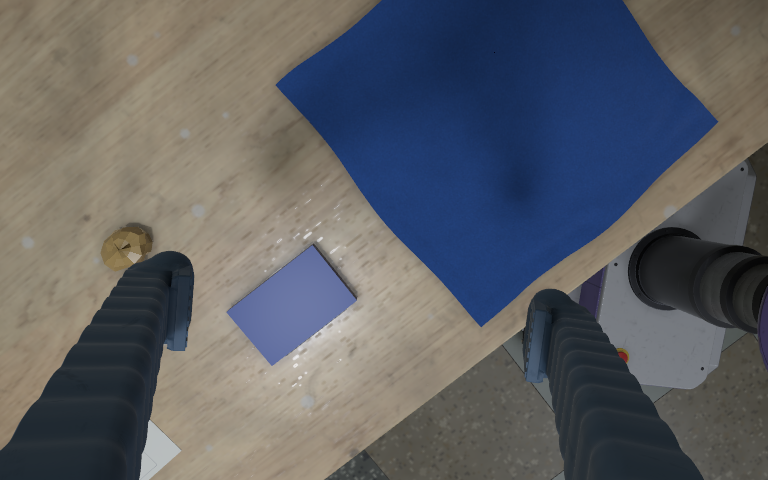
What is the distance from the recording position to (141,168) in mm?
522

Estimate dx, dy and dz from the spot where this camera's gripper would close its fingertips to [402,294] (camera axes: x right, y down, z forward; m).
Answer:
(0.032, 0.017, 0.249)

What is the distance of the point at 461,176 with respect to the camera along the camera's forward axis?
0.54 meters

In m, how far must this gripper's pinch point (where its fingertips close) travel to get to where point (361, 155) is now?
0.26

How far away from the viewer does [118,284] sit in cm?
23.2

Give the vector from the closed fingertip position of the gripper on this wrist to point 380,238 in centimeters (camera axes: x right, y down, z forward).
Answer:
(0.9, -4.2, 24.1)

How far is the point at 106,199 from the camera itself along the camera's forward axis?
1.717 feet

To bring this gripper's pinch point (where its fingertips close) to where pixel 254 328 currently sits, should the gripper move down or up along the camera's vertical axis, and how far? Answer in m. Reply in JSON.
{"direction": "down", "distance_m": 0.049}

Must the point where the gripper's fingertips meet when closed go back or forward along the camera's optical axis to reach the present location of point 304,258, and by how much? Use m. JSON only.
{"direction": "forward", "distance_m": 0.224}

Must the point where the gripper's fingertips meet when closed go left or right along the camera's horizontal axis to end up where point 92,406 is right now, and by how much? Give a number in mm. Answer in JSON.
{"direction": "left", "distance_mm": 51}

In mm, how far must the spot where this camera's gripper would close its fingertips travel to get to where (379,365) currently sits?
273

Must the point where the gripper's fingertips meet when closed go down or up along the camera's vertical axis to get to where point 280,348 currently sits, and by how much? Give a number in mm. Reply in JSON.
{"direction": "down", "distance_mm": 70}

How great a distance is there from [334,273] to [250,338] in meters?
0.11

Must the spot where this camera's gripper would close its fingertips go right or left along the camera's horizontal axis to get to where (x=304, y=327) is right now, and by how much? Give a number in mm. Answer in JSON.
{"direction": "left", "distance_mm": 68}

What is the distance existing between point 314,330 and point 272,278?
0.222ft

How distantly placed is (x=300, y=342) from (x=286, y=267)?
0.08 meters

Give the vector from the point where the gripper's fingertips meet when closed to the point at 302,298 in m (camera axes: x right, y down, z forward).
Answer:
(-0.070, 0.018, 0.228)

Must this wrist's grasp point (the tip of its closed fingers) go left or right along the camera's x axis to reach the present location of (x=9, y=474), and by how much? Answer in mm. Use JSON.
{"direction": "left", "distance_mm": 50}

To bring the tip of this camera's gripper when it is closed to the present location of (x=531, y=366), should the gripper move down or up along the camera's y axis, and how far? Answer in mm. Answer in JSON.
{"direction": "down", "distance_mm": 23}

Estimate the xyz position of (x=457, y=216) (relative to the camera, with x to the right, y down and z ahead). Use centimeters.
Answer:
(7.6, -2.4, 53.9)
